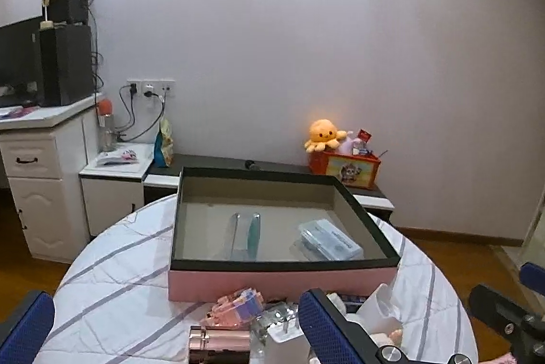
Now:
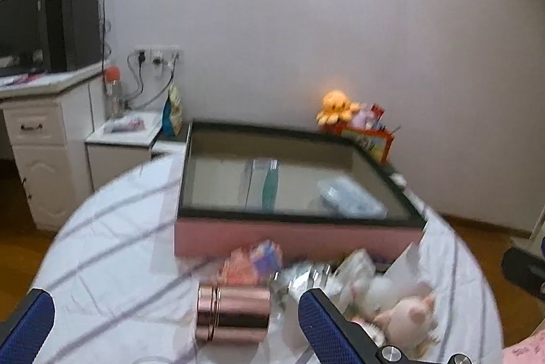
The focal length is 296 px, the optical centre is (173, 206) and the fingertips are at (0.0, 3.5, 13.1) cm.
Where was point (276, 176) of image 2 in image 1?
[259, 224]
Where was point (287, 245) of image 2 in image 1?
[268, 288]
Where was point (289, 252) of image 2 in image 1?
[270, 295]
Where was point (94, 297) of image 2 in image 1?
[99, 338]
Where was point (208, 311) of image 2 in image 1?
[199, 349]
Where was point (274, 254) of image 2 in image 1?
[255, 300]
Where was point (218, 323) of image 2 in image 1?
[207, 360]
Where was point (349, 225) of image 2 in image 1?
[326, 267]
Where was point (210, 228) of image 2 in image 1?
[200, 276]
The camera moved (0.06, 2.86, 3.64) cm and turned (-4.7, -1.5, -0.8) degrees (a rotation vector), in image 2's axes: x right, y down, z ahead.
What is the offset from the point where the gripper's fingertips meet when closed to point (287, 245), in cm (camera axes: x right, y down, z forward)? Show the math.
In image 1: (268, 288)
Lens distortion: too large to triangulate
Depth by eye ≈ 26.8 cm
Right of the camera ≈ 10.9 cm
Down from the camera ≈ 3.7 cm
From the fingertips = (right, down, depth) - fingertips = (10.9, 3.7, 26.8) - (0.0, 3.5, 13.1) = (10.9, 0.2, 13.7) cm
Would the fingertips close on that exact spot? no
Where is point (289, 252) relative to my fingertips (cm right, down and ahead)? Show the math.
In image 1: (270, 295)
Lens distortion: too large to triangulate
Depth by eye ≈ 27.3 cm
Right of the camera ≈ 11.4 cm
Down from the camera ≈ 4.5 cm
From the fingertips = (right, down, depth) - fingertips = (11.4, 4.5, 27.3) - (0.0, 3.5, 13.1) = (11.4, 1.0, 14.2) cm
Would the fingertips close on that exact spot? no
